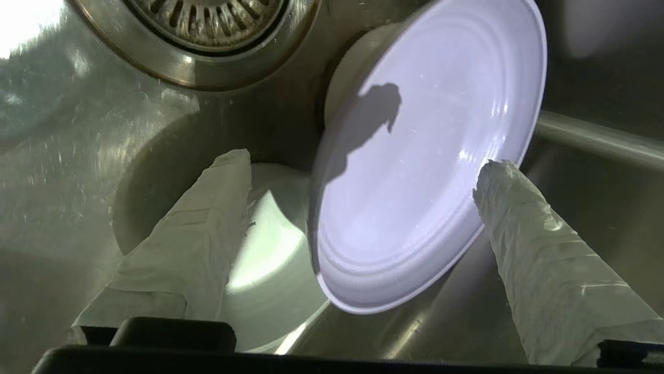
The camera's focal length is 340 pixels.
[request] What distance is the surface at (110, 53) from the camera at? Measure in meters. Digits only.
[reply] 0.145
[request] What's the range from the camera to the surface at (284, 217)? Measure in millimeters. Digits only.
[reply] 219
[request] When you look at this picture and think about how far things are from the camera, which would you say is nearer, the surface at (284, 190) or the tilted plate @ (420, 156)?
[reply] surface at (284, 190)
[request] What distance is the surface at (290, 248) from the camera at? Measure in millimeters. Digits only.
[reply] 232
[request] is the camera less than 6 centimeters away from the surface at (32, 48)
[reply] No
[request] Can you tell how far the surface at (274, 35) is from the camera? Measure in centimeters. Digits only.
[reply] 18.2
